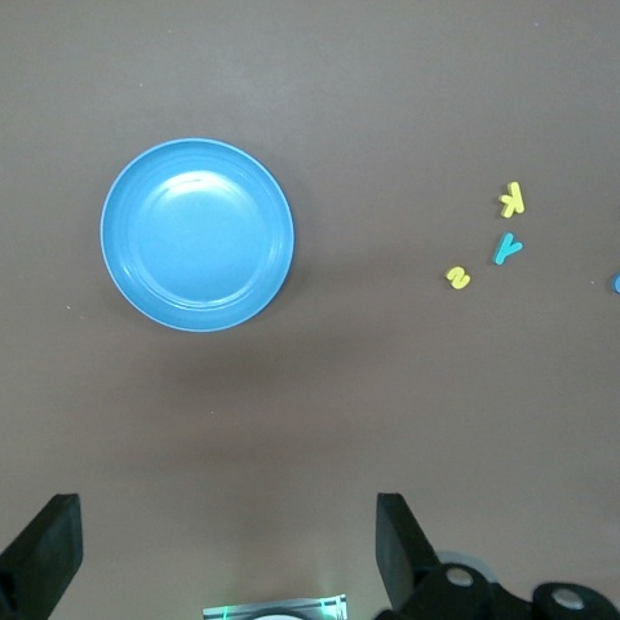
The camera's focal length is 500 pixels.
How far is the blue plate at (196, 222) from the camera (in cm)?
51.3
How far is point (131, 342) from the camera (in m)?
0.566
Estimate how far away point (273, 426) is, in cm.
59.8
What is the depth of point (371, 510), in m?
0.633
